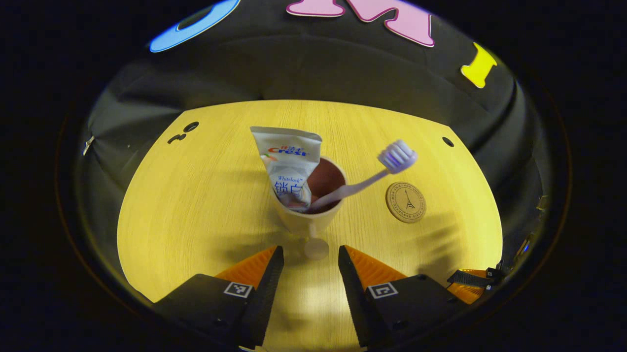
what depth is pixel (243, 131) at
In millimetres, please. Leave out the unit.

334

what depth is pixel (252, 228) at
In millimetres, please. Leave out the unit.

208

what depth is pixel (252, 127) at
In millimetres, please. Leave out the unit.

98

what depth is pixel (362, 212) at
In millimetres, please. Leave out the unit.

239

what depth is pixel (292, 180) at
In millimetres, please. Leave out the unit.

134

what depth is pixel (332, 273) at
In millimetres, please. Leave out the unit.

177

